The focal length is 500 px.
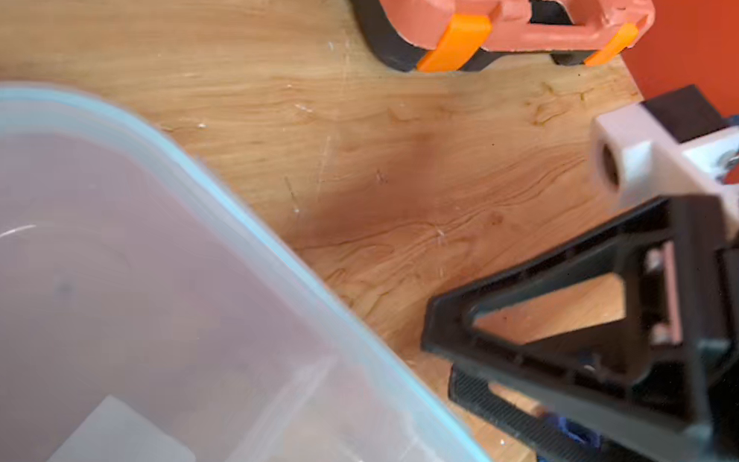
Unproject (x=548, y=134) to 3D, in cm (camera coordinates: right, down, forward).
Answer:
(13.2, -6.6, 35.8)

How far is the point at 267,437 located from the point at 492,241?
0.162 m

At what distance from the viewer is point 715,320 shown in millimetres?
132

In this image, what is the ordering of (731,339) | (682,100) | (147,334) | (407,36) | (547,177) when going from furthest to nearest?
(547,177), (407,36), (682,100), (147,334), (731,339)

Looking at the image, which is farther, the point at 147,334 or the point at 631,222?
the point at 147,334

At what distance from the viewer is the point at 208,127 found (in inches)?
9.23

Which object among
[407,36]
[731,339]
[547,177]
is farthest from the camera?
[547,177]

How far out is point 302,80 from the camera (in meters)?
0.269

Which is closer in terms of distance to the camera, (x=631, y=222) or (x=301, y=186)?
(x=631, y=222)

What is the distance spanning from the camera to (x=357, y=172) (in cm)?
26.3

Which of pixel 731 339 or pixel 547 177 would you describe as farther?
pixel 547 177

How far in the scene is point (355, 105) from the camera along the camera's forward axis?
28.1cm

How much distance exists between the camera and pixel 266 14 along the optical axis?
0.904 feet

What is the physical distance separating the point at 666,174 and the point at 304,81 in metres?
0.179

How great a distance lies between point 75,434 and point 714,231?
0.213 meters

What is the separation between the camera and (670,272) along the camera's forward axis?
148mm

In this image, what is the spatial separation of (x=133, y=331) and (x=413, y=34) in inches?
7.43

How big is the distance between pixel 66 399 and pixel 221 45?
0.517ft

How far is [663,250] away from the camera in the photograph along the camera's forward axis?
155 millimetres

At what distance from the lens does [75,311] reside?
18.4 centimetres

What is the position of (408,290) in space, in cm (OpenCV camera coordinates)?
(2.1, 2.8, 24.8)

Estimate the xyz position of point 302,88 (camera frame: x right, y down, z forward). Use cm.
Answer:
(-3.2, -6.6, 26.7)

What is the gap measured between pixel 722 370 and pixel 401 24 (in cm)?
21.5
